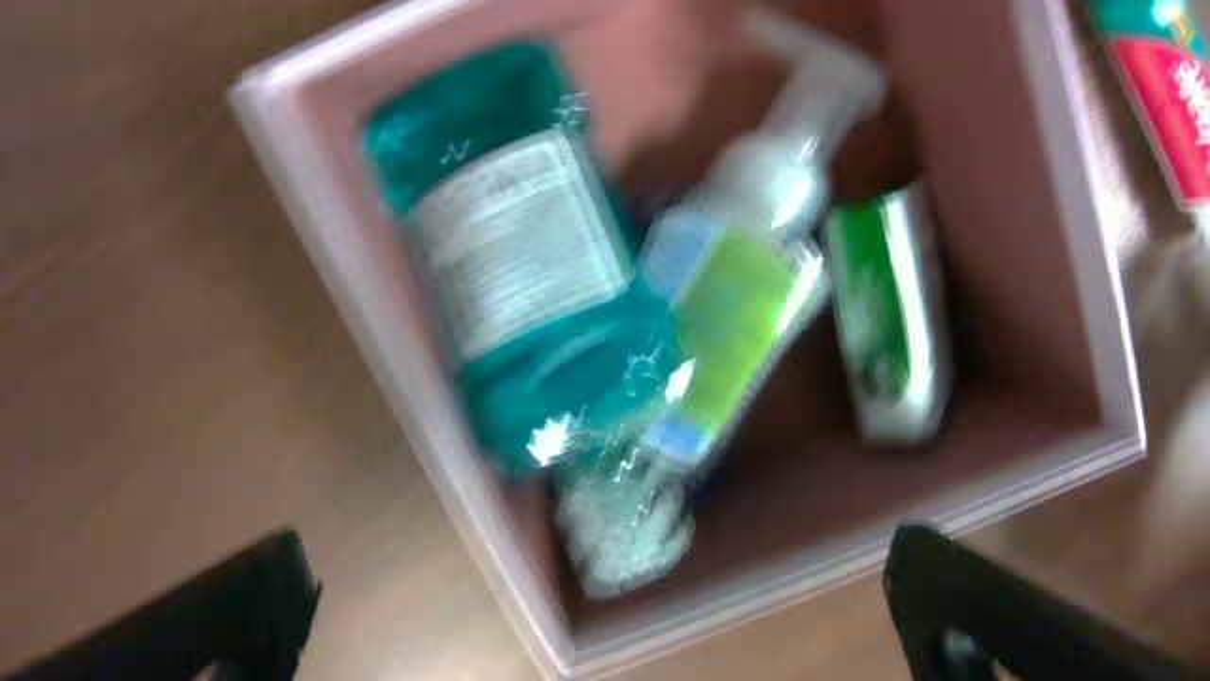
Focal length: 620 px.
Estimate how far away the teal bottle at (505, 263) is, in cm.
20.5
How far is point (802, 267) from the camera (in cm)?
21.3
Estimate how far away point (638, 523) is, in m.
0.185
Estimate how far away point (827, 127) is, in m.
0.241
